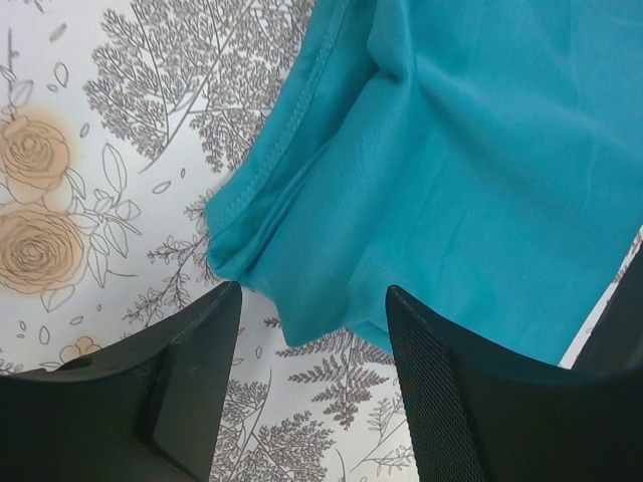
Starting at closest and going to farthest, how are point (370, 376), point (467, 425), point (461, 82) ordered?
1. point (467, 425)
2. point (461, 82)
3. point (370, 376)

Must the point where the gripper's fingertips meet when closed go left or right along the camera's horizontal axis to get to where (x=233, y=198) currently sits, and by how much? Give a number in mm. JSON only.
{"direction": "left", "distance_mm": 34}

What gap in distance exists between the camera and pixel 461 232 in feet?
0.623

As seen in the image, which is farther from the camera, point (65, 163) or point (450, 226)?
point (450, 226)

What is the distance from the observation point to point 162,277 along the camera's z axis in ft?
0.604

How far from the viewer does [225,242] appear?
176 millimetres

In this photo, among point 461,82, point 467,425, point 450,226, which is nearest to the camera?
point 467,425

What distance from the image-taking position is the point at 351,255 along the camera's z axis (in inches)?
6.25

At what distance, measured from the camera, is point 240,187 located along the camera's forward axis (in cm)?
17.7

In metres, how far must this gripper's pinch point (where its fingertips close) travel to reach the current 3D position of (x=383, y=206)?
0.047

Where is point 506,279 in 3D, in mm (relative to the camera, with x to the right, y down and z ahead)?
(100, 18, 203)

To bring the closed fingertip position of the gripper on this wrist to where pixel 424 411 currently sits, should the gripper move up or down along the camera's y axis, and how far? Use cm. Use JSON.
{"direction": "down", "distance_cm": 2.3}

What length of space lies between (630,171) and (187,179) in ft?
0.691

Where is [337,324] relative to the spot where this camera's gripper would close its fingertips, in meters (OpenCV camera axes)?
(0.011, 0.015, 0.015)

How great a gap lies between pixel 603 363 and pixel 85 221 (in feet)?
1.149

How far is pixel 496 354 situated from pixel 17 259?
0.185 m

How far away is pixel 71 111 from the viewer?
0.520 ft

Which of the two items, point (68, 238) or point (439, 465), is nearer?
point (439, 465)

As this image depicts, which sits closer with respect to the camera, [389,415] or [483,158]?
[483,158]

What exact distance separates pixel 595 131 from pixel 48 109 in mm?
238

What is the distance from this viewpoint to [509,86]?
169 millimetres

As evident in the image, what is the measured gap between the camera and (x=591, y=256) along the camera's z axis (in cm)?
20.4

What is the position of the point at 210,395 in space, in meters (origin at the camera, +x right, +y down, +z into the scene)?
(-0.029, 0.043, 0.111)

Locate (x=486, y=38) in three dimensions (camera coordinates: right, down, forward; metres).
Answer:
(0.072, -0.086, 0.163)

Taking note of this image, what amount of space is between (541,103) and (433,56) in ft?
0.199

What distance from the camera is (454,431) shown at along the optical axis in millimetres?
76

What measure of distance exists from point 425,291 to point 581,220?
8.6 centimetres
